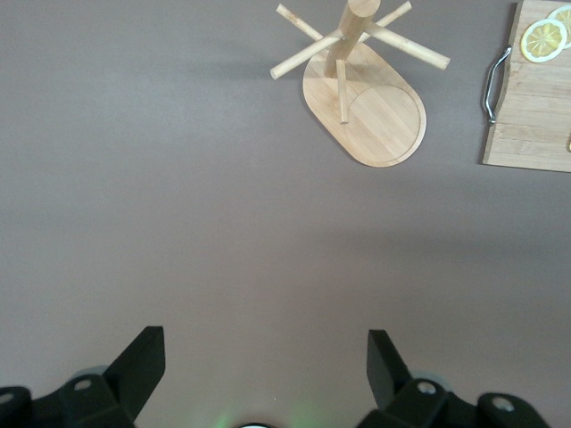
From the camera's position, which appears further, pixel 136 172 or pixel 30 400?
pixel 136 172

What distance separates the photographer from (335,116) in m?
0.547

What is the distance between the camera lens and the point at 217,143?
57.0 centimetres

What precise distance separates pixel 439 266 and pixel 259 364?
38.3cm

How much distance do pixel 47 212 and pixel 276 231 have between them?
15.93 inches

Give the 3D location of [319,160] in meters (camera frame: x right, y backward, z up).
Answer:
(0.052, -0.574, 0.094)

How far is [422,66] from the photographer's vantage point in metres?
0.536

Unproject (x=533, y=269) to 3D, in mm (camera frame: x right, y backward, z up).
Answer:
(434, -607, -92)

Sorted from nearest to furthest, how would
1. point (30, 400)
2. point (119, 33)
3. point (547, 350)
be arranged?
point (30, 400) < point (119, 33) < point (547, 350)

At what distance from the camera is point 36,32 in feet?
1.764

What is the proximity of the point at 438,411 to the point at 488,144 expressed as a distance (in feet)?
1.847

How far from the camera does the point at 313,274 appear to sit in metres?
0.620

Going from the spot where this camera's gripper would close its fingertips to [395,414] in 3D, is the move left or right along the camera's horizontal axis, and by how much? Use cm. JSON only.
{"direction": "right", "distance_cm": 3.8}

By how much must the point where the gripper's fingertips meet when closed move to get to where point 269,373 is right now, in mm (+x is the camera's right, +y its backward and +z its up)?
(-25, -505, -239)

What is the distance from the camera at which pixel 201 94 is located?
0.553 meters

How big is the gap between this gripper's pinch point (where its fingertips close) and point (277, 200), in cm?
43.6

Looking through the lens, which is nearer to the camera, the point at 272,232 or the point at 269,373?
the point at 272,232

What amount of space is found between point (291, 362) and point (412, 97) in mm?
518

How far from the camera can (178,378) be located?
678 millimetres

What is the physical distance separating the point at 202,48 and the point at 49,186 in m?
0.354

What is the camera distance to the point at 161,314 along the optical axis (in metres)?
0.646

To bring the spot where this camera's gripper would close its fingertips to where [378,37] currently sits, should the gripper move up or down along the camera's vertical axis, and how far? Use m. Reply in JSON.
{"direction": "up", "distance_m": 0.218}

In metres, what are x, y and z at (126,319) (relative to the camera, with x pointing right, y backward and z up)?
(-0.306, -0.650, -0.193)

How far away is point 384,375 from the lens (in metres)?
0.124

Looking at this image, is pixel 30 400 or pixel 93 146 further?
pixel 93 146

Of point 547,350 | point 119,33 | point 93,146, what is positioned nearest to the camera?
point 119,33

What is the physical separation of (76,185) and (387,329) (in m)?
0.612
